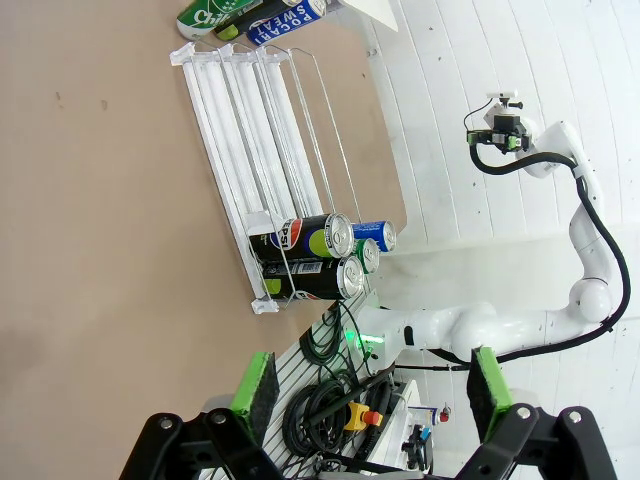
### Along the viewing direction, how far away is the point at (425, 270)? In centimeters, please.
~209.3 centimeters

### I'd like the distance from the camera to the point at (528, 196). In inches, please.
~66.0 inches

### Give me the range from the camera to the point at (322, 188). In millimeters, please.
~681 millimeters

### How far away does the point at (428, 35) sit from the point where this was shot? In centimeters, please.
~165.3 centimeters

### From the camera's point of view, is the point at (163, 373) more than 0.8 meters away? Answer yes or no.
No

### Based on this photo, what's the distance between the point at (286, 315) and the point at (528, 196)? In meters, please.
~1.638 meters

